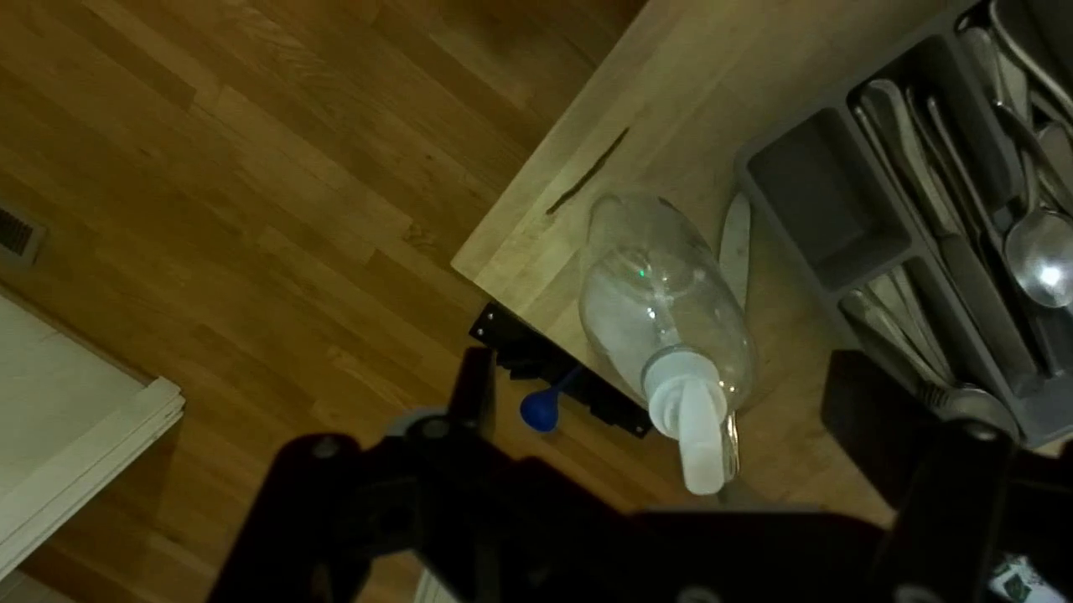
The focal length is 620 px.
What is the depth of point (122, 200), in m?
1.463
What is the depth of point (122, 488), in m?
1.841
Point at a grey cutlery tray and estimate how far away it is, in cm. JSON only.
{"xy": [814, 181], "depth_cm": 42.1}
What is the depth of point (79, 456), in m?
1.361
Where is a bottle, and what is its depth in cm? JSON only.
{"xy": [657, 306], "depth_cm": 27.2}
